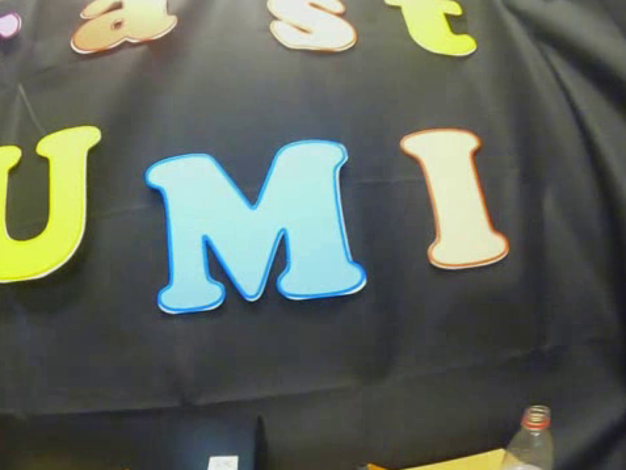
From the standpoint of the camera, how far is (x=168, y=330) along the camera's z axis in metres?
0.622

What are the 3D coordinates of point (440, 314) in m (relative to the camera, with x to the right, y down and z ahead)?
(0.218, 0.143, 0.680)

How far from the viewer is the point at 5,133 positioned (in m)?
0.660

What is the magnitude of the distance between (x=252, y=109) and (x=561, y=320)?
72.2cm

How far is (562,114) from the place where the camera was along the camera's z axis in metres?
0.796

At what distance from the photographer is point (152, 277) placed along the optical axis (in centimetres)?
63.8

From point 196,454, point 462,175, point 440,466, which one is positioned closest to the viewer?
point 196,454

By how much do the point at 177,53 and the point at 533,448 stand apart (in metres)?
0.907

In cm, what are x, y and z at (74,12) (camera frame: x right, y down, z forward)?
(-51.5, -63.6, 75.7)

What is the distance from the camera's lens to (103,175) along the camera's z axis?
669mm

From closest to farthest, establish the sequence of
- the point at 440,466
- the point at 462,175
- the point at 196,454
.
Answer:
the point at 196,454 → the point at 440,466 → the point at 462,175

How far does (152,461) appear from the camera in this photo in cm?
32.5

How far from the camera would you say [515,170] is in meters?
0.774

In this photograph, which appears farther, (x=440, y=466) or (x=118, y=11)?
(x=118, y=11)

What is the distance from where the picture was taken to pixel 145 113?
70.8 centimetres

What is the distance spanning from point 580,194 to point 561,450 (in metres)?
0.564

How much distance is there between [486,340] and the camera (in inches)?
26.71

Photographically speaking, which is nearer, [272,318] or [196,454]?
[196,454]

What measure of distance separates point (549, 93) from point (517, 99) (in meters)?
0.092

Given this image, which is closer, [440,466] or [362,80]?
[440,466]

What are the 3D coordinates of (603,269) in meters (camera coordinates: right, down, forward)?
(0.596, 0.046, 0.711)

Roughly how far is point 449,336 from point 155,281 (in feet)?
1.637

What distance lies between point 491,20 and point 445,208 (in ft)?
2.120
